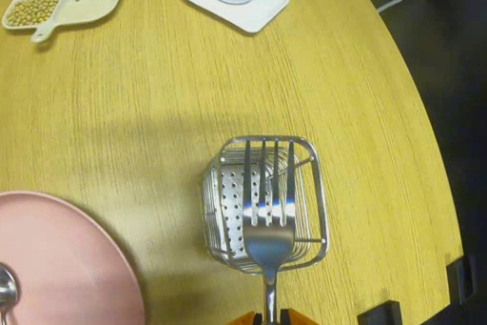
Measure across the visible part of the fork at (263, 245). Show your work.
Physical span ≈ 2.1 cm
Edges: (245, 245), (293, 245)
Apparent span = 293 - 245 = 48 px
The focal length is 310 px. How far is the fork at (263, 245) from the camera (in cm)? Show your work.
Distance = focal length * physical span / apparent span = 310 * 2.1 / 48 = 13.6 cm
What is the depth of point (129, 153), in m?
0.278
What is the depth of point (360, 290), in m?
0.344
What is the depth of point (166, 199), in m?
0.283
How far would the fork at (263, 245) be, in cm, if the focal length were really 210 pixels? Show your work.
Distance = focal length * physical span / apparent span = 210 * 2.1 / 48 = 9.2 cm
